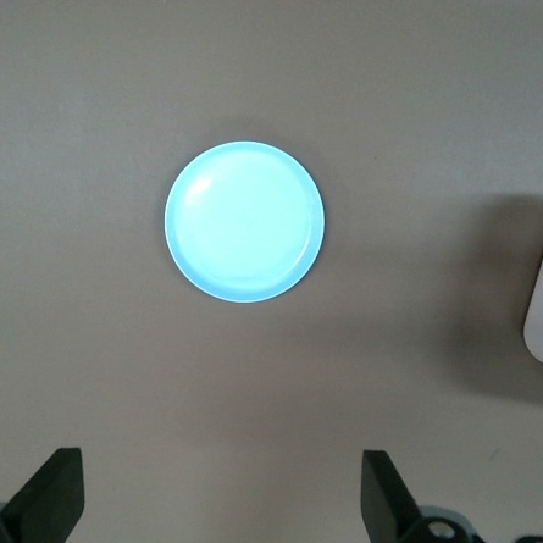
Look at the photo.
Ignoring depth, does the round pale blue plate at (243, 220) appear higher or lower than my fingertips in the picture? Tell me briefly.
The round pale blue plate at (243, 220) is higher in the picture.
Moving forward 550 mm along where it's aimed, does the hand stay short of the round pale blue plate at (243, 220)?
no
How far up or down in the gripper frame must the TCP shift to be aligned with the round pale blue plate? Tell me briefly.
Nudge it 119 mm up.
